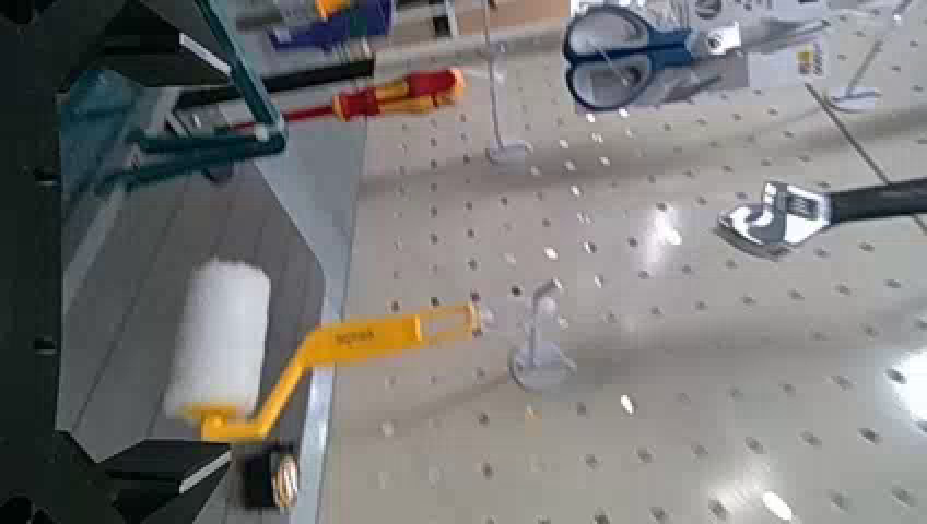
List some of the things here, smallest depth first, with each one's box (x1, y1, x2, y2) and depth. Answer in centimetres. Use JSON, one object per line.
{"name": "white pegboard hook", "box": [509, 279, 577, 391], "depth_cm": 29.3}
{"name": "blue handled scissors", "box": [564, 4, 697, 111], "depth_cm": 32.8}
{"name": "white pegboard hook", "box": [824, 0, 914, 114], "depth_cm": 38.2}
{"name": "white pegboard hook", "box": [483, 0, 533, 164], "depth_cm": 41.4}

